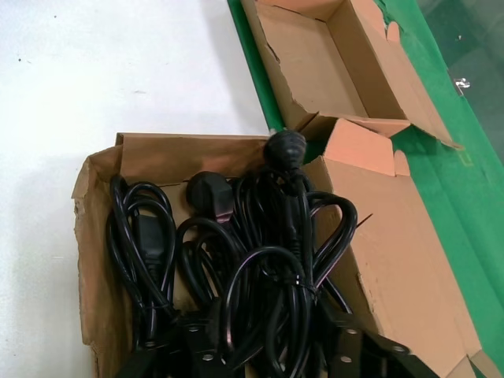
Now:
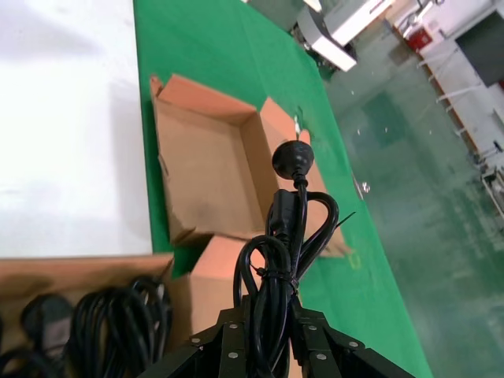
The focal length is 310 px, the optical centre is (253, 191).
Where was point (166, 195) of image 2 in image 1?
[278, 87]
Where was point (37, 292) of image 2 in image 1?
[189, 177]
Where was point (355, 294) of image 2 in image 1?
[471, 191]
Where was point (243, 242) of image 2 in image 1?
[364, 129]
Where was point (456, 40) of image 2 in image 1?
out of view
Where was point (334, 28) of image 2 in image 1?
out of view
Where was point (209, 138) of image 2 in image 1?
[300, 35]
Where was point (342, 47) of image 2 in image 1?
out of view
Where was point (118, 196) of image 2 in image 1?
[231, 94]
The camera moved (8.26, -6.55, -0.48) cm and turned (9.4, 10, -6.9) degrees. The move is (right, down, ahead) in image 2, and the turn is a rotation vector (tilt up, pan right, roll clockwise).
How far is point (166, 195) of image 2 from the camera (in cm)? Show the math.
In image 1: (278, 87)
Lens distortion: small
Without the rotation = (278, 87) rotated by (-9.4, -10, 6.9) degrees = (233, 142)
Disparity in x = 233 − 166 = 67 px
Pixels from centre = 233 − 253 = -20 px
Depth = (focal length × move right − pixels from centre × move ahead) / disparity = (310 × 8.26 − (-20) × (-0.48)) / 67 = (2560.6 − 9.6) / 67 = 2551 / 67 = 38.1 cm
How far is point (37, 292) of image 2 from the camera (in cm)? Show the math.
In image 1: (189, 177)
Lens distortion: small
Without the rotation = (189, 177) rotated by (-9.4, -10, 6.9) degrees = (129, 217)
Disparity in x = 129 − 37 = 92 px
Pixels from centre = 129 − 253 = -124 px
Depth = (focal length × move right − pixels from centre × move ahead) / disparity = (310 × 8.26 − (-124) × (-0.48)) / 92 = (2560.6 − 59.52) / 92 = 2501.08 / 92 = 27.2 cm
